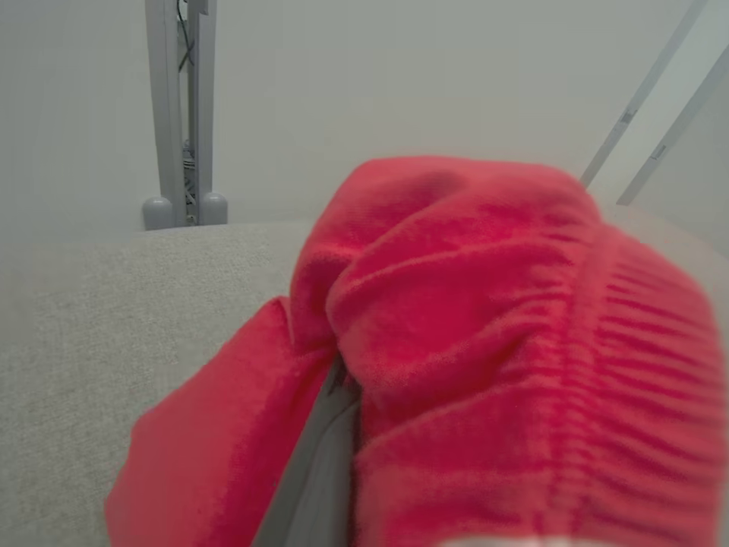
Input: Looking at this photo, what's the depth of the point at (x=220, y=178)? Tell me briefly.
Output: Estimated at 57.7 cm.
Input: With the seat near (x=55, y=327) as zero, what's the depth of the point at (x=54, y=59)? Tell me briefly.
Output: Roughly 20.4 cm.
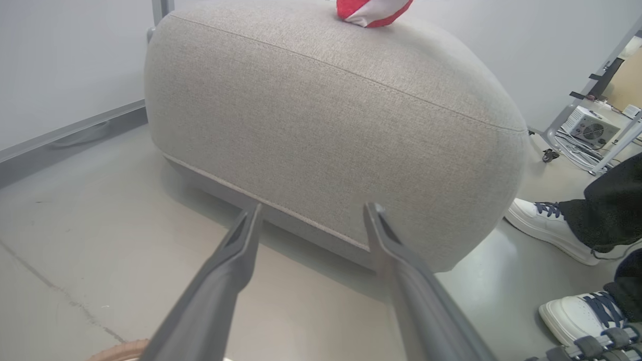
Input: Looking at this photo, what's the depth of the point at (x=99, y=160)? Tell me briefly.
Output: Estimated at 52.5 cm.
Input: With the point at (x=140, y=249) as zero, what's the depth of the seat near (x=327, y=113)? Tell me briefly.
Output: Roughly -11.5 cm.
